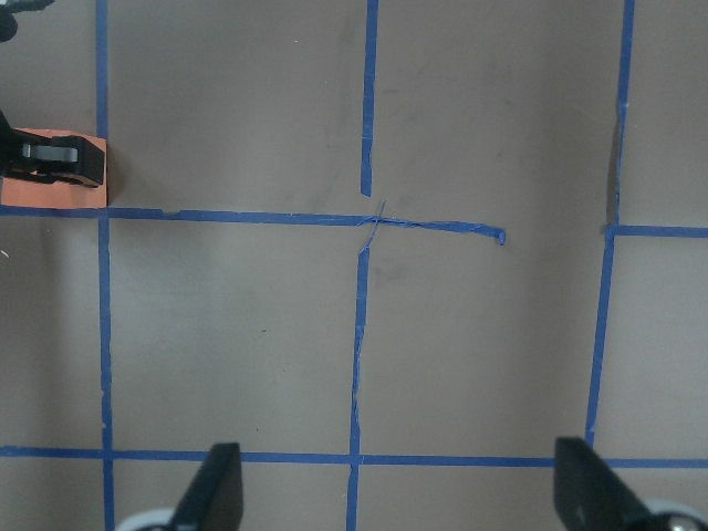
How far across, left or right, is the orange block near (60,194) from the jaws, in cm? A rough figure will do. left by 27 cm
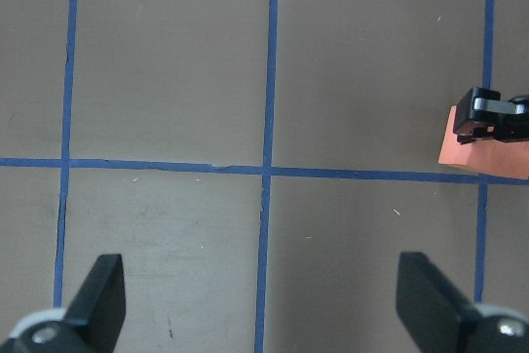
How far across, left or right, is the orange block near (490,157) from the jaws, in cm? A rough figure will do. right by 24 cm
